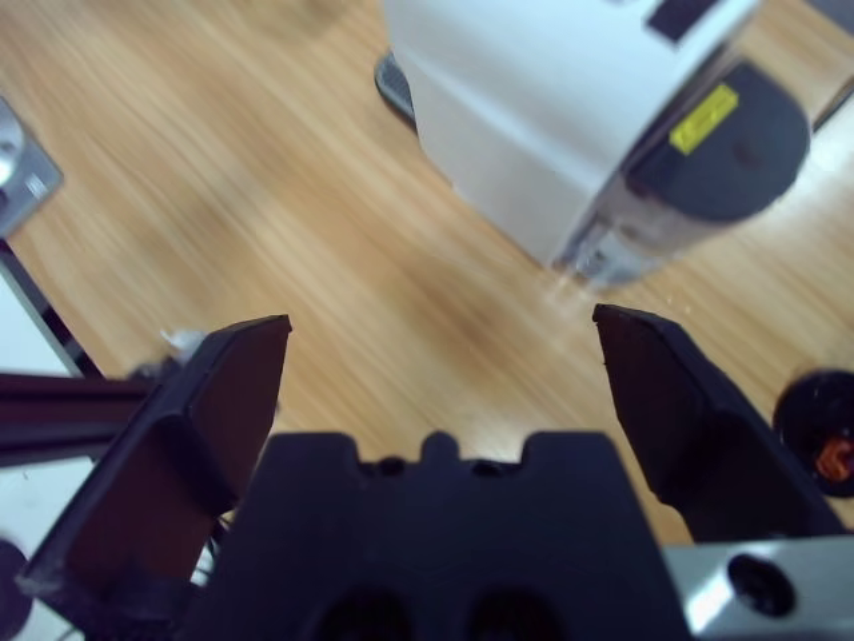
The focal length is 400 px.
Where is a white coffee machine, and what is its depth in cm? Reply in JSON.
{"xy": [606, 127], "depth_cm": 19.8}
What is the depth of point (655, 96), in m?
0.175
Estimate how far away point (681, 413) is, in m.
0.080
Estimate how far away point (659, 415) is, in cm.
8.7
